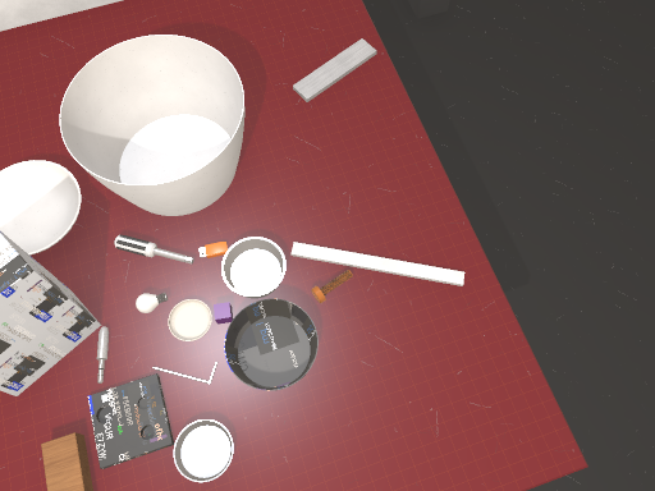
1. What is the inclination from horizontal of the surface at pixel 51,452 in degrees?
0
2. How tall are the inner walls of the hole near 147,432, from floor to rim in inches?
0.4
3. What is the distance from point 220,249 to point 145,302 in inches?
4.7
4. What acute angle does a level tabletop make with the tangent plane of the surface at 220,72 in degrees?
80
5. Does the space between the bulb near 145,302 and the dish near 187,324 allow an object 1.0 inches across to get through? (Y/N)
N
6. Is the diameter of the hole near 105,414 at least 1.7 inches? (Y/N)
N
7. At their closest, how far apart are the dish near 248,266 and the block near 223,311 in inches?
0.5
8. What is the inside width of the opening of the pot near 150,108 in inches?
9.0
